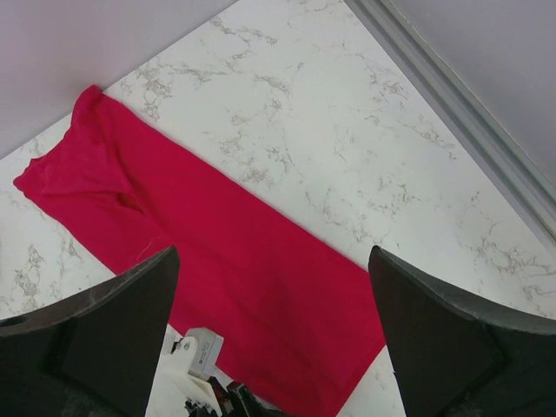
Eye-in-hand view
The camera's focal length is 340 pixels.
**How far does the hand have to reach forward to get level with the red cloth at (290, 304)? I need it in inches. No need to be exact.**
Roughly 4 in.

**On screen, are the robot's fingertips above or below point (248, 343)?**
In the frame, the robot's fingertips are above point (248, 343).

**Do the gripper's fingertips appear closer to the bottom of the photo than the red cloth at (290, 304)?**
No.

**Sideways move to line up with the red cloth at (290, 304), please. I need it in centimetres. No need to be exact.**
2 cm to the right, approximately.

